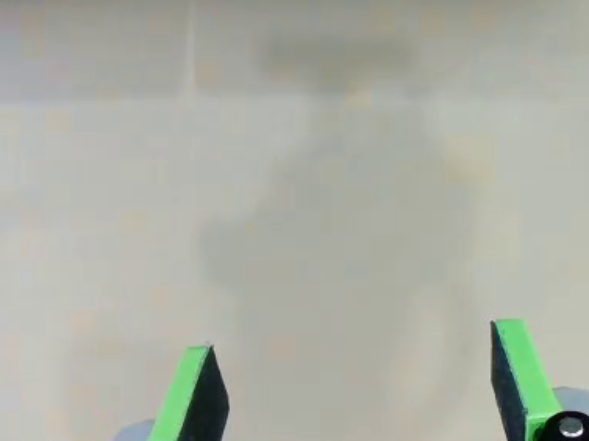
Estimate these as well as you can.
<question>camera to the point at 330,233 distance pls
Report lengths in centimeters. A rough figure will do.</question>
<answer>33 cm</answer>
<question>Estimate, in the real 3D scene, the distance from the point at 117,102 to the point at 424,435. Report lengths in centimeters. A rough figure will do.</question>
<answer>28 cm</answer>
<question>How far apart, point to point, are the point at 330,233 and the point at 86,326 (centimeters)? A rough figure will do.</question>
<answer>17 cm</answer>
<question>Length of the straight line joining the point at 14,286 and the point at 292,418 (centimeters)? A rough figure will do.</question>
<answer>20 cm</answer>
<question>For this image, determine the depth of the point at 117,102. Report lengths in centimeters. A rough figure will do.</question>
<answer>32 cm</answer>
